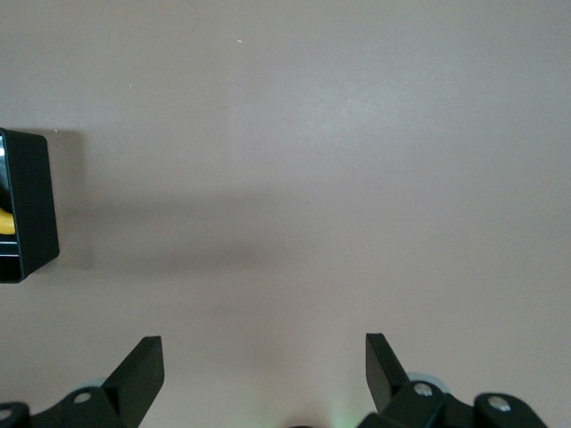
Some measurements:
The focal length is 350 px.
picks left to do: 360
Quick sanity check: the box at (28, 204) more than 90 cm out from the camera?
no
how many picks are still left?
360 picks
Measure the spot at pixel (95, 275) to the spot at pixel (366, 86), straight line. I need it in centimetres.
Approximately 59.9 cm.
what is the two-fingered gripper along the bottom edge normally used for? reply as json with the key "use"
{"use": "grasping and holding objects"}
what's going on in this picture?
a robot gripper with two black fingers is over a plain pale surface, with a black container holding something yellow partly visible at the left edge.
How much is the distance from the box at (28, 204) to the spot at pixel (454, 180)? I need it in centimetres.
Just about 70.4 cm.
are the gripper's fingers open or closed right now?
open
